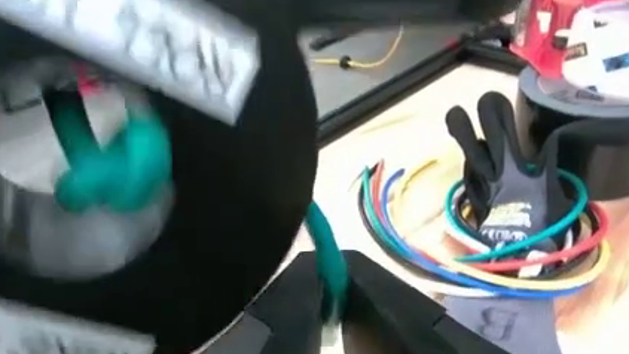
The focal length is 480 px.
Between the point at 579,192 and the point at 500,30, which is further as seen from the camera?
the point at 500,30

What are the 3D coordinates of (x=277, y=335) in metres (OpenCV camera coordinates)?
(-0.005, 0.022, 0.065)

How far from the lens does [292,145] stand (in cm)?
6.6

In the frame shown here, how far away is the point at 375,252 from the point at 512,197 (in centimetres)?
10.1

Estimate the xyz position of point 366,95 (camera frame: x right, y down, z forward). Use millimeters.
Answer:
(54, -85, 520)

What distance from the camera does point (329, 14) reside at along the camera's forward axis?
8.5 cm

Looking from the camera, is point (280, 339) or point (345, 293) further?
point (345, 293)

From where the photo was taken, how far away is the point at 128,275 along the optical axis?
0.059 m

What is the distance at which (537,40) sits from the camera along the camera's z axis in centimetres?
39.9

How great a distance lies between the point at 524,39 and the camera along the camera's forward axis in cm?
41.3

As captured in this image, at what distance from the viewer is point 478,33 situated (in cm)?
60.5

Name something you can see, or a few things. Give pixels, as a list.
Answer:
- teal cable (329, 268)

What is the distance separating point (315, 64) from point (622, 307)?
2563 mm

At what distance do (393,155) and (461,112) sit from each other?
0.085 metres

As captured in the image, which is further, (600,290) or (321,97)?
(321,97)

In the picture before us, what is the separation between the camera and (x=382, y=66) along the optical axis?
2.618 metres

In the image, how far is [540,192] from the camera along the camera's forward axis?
12.96 inches
